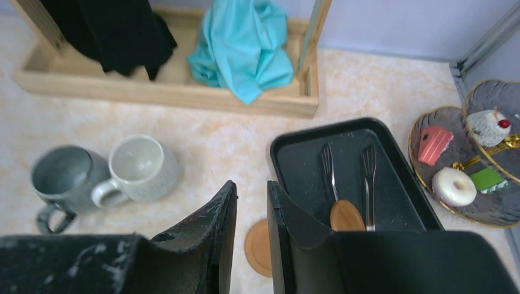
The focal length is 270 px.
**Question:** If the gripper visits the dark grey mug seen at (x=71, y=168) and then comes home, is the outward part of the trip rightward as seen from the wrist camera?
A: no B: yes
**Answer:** A

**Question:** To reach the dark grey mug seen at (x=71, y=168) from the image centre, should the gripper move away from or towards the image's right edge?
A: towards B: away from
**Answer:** B

